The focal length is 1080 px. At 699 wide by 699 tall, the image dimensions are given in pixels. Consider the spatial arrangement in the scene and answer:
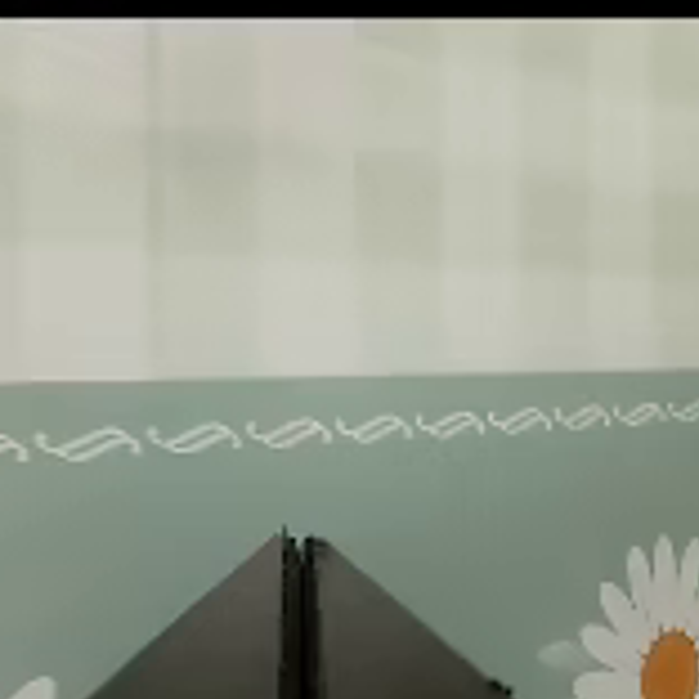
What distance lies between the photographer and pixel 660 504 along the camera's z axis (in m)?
0.452

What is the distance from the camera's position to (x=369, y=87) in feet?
1.233

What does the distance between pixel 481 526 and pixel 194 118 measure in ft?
0.580

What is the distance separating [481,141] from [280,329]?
0.375 feet

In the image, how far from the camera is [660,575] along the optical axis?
45.0 centimetres

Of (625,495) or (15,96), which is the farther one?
(625,495)

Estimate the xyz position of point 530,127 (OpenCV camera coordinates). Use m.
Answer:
(0.069, -0.085, 0.419)

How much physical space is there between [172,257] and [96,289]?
0.027 metres

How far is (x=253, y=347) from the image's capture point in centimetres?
34.3

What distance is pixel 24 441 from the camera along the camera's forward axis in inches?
11.74

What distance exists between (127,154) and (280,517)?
12.2 cm

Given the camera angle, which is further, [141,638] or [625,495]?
[625,495]

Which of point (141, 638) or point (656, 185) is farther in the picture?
point (656, 185)

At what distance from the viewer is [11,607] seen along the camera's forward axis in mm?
293

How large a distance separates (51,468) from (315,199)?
0.411 ft

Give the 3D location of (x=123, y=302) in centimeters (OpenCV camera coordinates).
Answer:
(-6.7, -1.4, 31.8)

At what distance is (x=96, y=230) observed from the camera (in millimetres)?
315

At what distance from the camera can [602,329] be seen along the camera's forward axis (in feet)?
1.435

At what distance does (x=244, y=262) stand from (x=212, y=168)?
1.21 inches

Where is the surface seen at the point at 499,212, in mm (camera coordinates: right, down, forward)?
(56, -51, 408)

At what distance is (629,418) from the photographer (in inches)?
17.47
